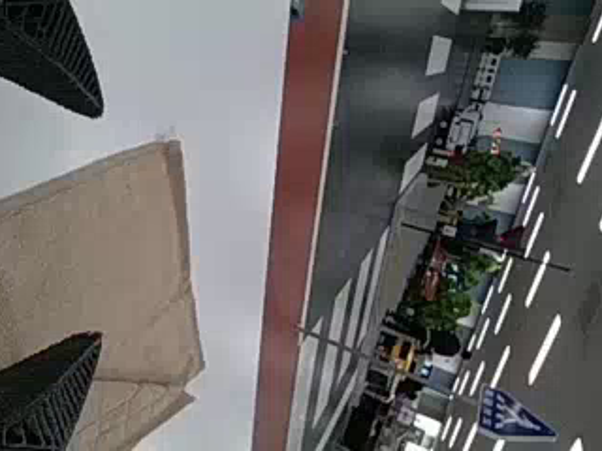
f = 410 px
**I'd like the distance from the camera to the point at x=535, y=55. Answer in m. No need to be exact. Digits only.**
12.74

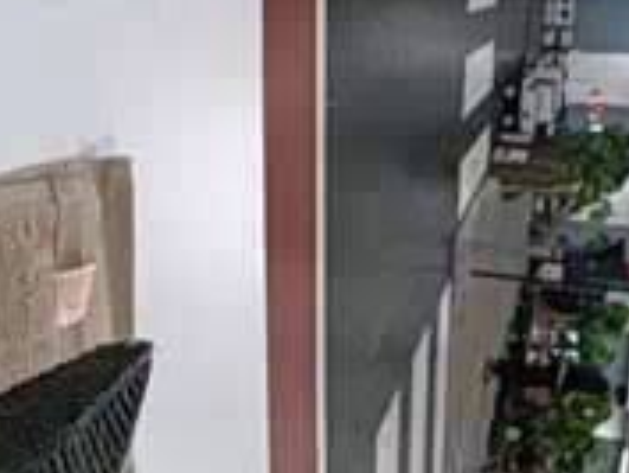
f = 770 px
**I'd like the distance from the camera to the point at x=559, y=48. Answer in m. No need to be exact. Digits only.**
12.53

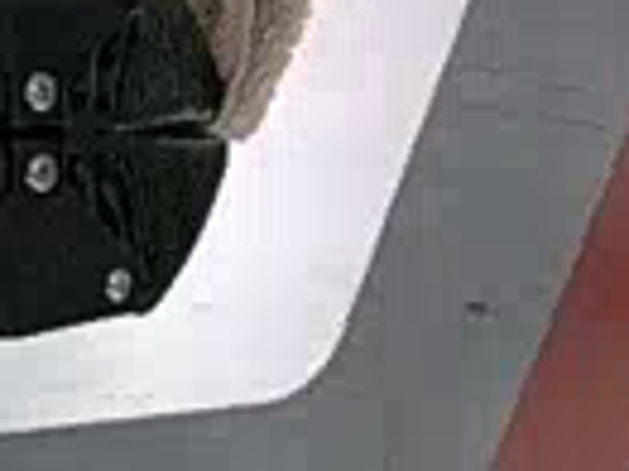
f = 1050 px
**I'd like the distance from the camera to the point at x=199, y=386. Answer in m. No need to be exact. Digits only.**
0.60

